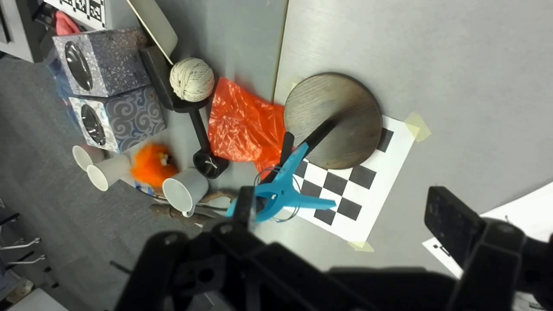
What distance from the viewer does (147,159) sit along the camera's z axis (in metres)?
0.770

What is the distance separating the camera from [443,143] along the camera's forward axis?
0.474m

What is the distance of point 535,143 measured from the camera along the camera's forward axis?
0.421m

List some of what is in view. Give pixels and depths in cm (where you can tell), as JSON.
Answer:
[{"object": "red plastic bag", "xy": [244, 125], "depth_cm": 60.8}, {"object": "checkerboard sheet", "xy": [358, 202], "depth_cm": 59.4}, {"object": "string ball", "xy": [192, 80]}, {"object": "blue peg", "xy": [280, 194], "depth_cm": 32.1}]

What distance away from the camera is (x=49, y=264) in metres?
4.767

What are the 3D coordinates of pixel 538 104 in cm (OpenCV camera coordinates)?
(32.9, -6.5, 40.0)

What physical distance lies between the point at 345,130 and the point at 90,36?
0.475 meters

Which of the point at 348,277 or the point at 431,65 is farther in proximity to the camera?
the point at 431,65

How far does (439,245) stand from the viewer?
1.811 ft

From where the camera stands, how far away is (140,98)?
0.676 metres

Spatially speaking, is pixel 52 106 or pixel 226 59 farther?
pixel 52 106

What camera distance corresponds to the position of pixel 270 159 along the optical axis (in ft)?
2.044

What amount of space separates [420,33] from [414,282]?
0.417m

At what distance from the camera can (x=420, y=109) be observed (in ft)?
1.535

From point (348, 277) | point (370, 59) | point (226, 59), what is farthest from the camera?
point (226, 59)

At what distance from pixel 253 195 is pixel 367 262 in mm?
579

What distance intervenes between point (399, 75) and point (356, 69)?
0.065m

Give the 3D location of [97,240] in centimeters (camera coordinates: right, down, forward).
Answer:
(-195.1, 91.6, 343.4)
